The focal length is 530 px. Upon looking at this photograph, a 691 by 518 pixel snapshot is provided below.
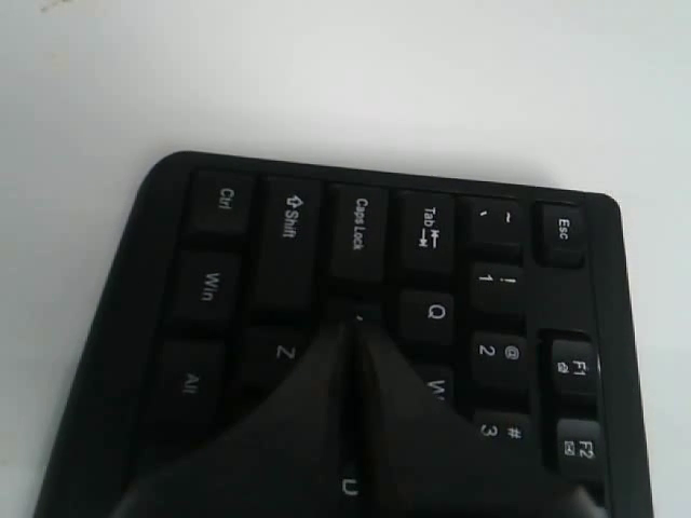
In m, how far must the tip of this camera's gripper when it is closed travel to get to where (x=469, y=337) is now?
0.04

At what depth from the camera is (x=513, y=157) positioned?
0.18 metres

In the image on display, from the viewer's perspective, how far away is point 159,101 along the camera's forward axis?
0.17m

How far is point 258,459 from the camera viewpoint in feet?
0.20

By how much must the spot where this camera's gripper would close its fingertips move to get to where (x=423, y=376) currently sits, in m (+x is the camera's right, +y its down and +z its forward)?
(0.018, 0.000, 0.010)

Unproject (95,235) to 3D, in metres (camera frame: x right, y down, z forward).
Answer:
(-0.072, 0.000, 0.154)

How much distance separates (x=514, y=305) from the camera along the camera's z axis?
5.48 inches

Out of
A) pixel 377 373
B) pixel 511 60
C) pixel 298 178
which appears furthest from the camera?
pixel 511 60

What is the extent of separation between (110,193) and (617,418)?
0.495ft

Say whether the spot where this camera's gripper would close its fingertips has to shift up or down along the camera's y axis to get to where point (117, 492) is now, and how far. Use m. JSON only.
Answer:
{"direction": "down", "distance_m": 0.023}

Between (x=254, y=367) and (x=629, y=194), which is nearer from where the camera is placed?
(x=254, y=367)

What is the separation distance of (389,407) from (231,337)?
0.212ft

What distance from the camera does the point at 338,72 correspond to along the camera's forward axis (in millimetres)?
183

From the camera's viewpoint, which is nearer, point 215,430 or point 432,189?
point 215,430

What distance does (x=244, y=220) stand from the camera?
0.14 metres

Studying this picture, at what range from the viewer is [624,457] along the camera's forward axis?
129 millimetres

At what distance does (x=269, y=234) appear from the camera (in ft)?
0.46

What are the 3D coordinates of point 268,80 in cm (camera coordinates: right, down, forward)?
(-2.6, -5.3, 17.9)

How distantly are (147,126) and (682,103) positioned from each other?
0.608ft

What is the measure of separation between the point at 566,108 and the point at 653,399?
9.8 cm

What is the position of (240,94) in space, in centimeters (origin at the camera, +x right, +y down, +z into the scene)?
(-3.5, -4.7, 17.6)

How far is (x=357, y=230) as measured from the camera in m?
0.14

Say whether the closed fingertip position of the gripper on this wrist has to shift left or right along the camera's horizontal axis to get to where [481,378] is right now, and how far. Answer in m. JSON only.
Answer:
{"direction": "right", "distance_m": 0.032}

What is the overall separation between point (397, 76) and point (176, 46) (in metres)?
0.07

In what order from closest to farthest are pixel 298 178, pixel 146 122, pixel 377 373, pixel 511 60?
pixel 377 373, pixel 298 178, pixel 146 122, pixel 511 60

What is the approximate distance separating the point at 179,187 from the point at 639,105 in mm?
159
